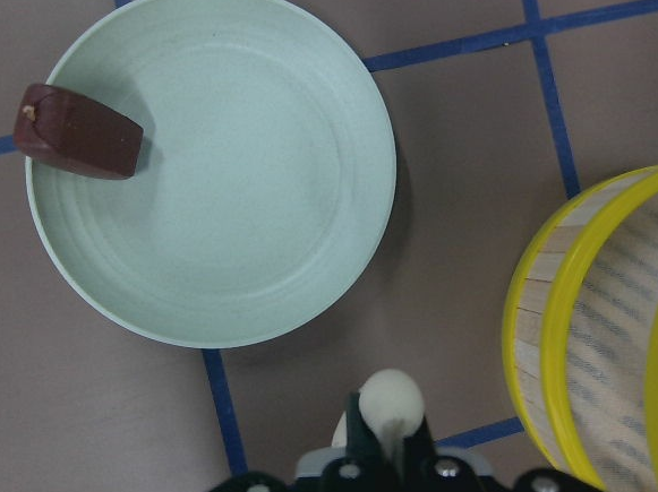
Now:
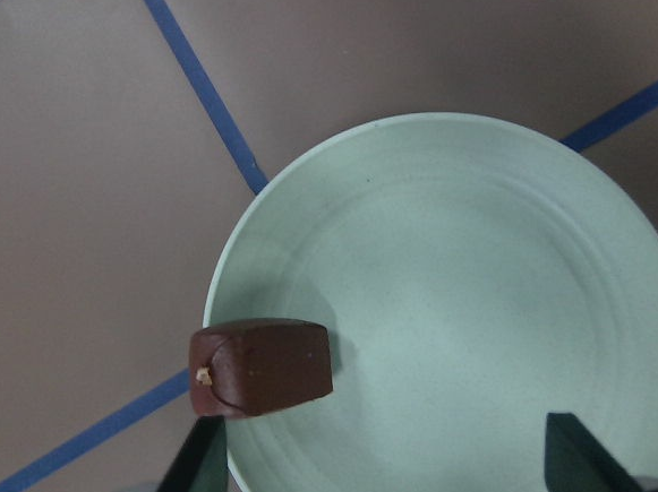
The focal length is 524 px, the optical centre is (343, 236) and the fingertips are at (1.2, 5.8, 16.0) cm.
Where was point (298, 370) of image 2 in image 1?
[109, 144]
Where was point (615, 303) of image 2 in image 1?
[357, 180]
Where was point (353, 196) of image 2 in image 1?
[199, 42]
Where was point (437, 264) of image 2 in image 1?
[246, 115]
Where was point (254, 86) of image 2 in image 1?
out of view
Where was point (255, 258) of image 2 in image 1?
[102, 60]
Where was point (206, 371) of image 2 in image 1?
[32, 109]
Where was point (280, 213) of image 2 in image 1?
[134, 32]
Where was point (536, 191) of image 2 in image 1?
[332, 86]
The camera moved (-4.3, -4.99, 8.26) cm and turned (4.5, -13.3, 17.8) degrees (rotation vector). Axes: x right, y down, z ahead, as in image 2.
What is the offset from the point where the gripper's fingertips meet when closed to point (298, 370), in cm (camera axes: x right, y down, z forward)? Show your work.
In image 1: (109, 144)
Lens distortion: small
Without the rotation = (109, 144) rotated by (-4.5, 13.3, -17.8) degrees = (234, 242)
Shift in y = 242 - 370 = -128 px
Pixels from centre = 242 - 236 = 6 px
Depth = (focal length * move down - pixels from centre * move ahead) / shift = (524 * (-4.99) - 6 * 8.26) / (-128) = (-2614.76 - 49.56) / (-128) = -2664.32 / (-128) = 20.8 cm
Right of the camera = (x - centre x) * depth / focal length = (298 - 343) * 20.8 / 524 = -1.8 cm
Down from the camera = (y - centre y) * depth / focal length = (370 - 236) * 20.8 / 524 = 5.3 cm
Offset = (right, down, depth) - fingertips = (-1.8, 5.3, 20.8) - (1.2, 5.8, 16.0) = (-3.0, -0.5, 4.8) cm
Is that point where the fingertips would close? no
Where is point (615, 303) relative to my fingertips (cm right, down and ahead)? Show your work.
In image 1: (357, 180)
Lens distortion: small
Without the rotation = (357, 180) rotated by (-4.5, 13.3, -17.8) degrees = (467, 199)
Shift in x = 467 - 615 = -148 px
Pixels from centre = 467 - 343 = 124 px
Depth = (focal length * move right - pixels from centre * move ahead) / shift = (524 * (-4.3) - 124 * 8.26) / (-148) = (-2253.2 - 1024.24) / (-148) = -3277.44 / (-148) = 22.1 cm
Right of the camera = (x - centre x) * depth / focal length = (615 - 343) * 22.1 / 524 = 11.5 cm
Down from the camera = (y - centre y) * depth / focal length = (303 - 236) * 22.1 / 524 = 2.8 cm
Offset = (right, down, depth) - fingertips = (11.5, 2.8, 22.1) - (1.2, 5.8, 16.0) = (10.3, -3.0, 6.1) cm
Is that point where the fingertips would close? no
